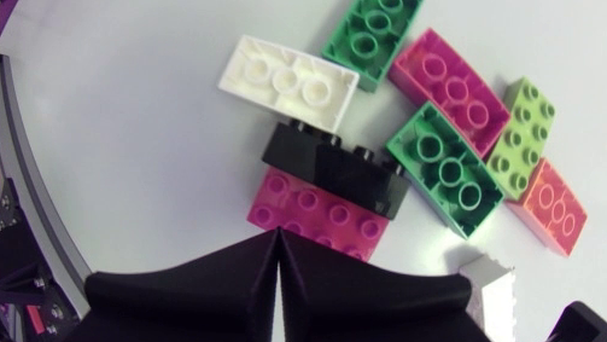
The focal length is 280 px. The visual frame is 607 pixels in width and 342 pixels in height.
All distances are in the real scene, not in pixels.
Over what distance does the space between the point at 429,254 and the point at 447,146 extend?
0.198 ft

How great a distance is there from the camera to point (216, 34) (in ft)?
0.503

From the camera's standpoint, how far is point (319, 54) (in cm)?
14.5

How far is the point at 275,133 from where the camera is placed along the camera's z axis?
12.0 centimetres

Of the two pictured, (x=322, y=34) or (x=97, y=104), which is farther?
(x=97, y=104)

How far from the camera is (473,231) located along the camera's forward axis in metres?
0.112

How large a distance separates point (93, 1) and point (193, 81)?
0.179 m

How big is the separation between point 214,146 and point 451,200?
13.1cm

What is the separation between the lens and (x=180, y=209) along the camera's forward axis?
15.8 centimetres

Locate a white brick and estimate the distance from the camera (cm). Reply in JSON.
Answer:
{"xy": [287, 82], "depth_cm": 12.9}

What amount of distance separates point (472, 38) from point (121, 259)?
285mm

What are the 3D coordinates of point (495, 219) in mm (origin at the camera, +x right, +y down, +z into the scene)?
(113, 29, 131)

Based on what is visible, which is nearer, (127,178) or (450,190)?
(450,190)

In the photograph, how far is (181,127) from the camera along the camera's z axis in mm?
157

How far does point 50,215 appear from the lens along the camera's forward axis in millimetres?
168

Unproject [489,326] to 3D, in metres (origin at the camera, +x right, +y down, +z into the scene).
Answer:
(0.099, 0.082, 0.102)

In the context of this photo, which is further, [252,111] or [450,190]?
[252,111]

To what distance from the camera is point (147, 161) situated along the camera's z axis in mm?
161
